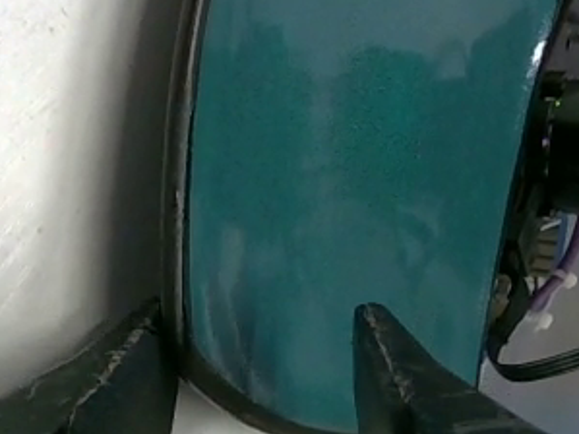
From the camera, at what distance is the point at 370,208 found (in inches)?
7.89

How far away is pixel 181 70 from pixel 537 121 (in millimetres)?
243

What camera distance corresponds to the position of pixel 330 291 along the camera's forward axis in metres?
0.185

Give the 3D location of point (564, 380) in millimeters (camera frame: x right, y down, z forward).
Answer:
(185, 110, 507)

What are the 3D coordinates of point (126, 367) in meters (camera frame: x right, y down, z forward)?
(-0.024, 0.022, 0.110)

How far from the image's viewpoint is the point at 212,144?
137 millimetres

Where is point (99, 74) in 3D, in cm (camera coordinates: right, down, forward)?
(-3.4, -2.5, 13.6)

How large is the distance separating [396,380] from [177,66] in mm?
63

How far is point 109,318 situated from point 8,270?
2.6 cm

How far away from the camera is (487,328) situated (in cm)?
29.5

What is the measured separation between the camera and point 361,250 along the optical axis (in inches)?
7.80

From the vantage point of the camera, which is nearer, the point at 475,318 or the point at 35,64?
the point at 35,64

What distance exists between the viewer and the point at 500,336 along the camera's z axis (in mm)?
318

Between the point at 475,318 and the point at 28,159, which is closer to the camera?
the point at 28,159

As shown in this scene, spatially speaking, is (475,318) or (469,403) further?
(475,318)

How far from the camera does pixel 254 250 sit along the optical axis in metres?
0.157

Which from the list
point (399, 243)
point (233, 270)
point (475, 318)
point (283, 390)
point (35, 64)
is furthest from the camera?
point (475, 318)

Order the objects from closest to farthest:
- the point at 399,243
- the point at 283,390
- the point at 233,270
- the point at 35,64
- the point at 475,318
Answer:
the point at 35,64 → the point at 233,270 → the point at 283,390 → the point at 399,243 → the point at 475,318

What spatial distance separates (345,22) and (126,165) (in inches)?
2.62

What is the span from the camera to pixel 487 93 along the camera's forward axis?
25.8 cm

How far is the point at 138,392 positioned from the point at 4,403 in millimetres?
28

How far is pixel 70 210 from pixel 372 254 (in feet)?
0.305

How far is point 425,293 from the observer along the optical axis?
0.765ft
